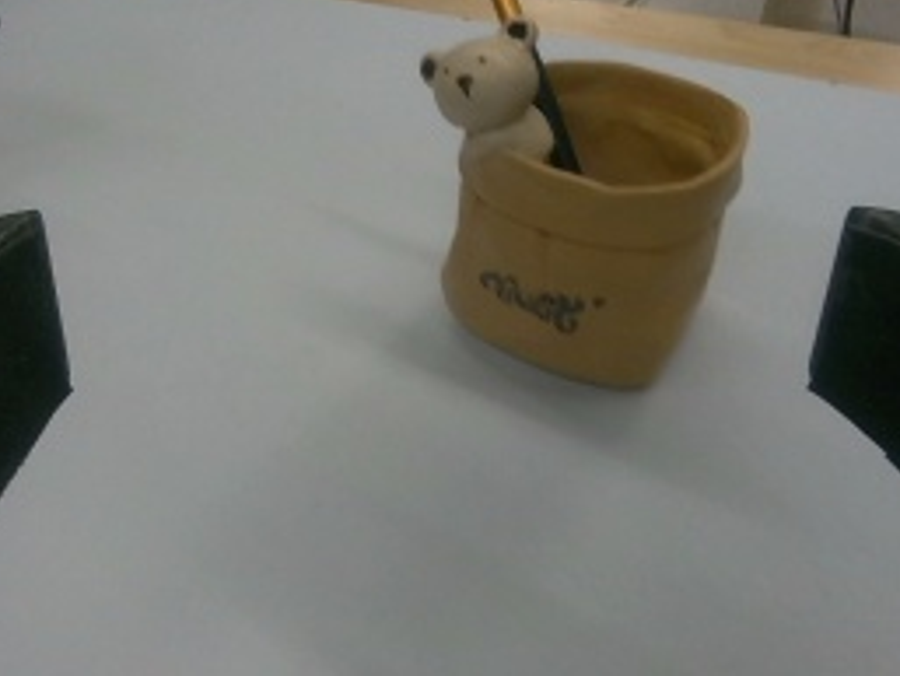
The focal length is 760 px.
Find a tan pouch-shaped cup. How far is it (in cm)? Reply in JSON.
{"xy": [579, 264], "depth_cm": 20.8}
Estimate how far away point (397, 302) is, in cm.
27.7
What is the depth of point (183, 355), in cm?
26.7
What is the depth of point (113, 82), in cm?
44.4
